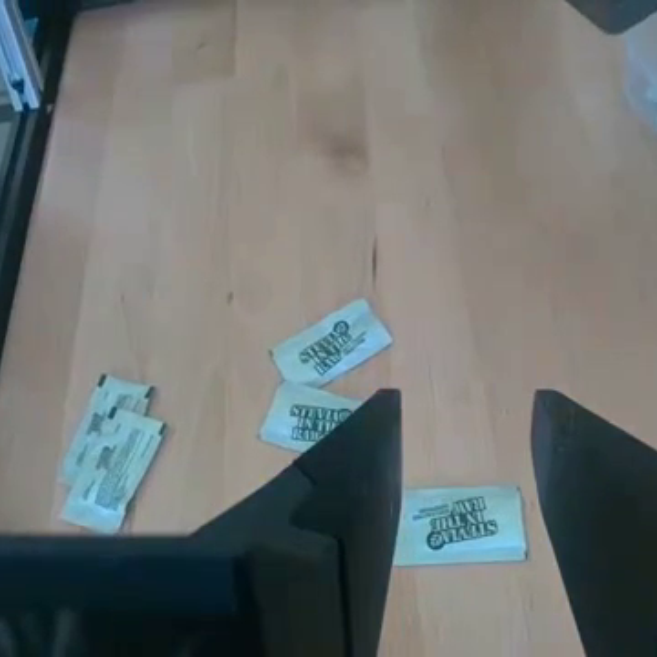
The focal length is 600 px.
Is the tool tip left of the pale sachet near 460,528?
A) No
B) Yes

B)

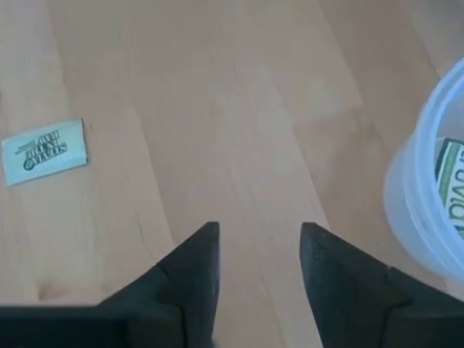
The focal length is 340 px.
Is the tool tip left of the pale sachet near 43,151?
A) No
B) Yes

A)

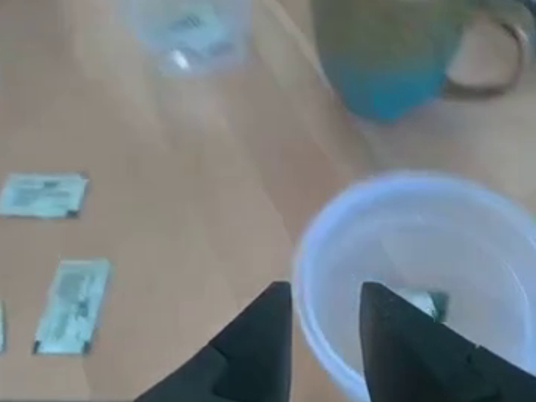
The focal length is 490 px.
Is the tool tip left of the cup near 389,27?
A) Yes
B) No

A)

